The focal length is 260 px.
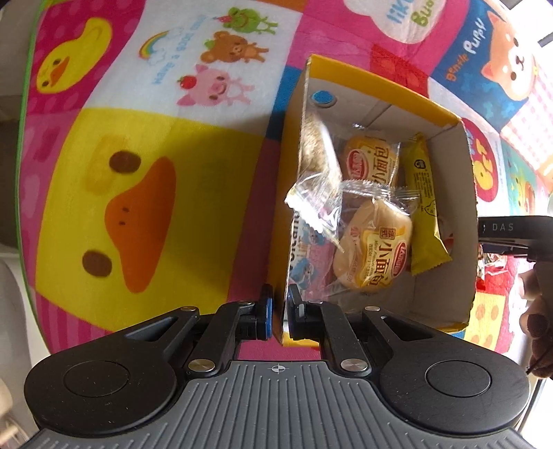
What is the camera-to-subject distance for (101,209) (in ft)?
0.597

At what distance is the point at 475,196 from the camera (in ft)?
0.545

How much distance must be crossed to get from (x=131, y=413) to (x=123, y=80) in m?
0.284

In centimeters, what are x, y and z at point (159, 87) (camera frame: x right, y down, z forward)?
(-11.4, -13.7, 20.8)

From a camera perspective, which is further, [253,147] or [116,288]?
[253,147]

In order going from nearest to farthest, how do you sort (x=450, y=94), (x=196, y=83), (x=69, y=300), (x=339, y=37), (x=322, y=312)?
(x=322, y=312)
(x=69, y=300)
(x=196, y=83)
(x=339, y=37)
(x=450, y=94)

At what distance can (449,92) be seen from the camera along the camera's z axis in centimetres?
29.2

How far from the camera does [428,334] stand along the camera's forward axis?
0.228 ft

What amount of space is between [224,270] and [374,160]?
15.1 centimetres

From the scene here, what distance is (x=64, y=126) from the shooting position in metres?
0.189

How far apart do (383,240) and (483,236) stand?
9.3 cm

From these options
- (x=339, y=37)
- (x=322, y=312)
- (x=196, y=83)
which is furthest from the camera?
(x=339, y=37)

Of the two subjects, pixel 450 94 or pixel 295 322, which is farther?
pixel 450 94

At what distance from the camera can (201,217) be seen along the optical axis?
0.200m

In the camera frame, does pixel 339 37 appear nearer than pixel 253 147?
No

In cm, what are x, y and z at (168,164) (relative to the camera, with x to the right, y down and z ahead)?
(-9.0, -5.3, 19.9)

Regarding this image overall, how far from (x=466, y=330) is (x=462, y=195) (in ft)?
0.648

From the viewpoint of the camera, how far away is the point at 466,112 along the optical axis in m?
0.301

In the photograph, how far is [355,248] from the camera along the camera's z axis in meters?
0.177

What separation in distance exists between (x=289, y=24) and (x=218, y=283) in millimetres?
303

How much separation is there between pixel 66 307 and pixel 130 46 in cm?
28.8

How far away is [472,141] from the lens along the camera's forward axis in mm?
293

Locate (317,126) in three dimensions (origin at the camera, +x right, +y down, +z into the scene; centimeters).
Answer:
(2.8, -7.0, 16.8)
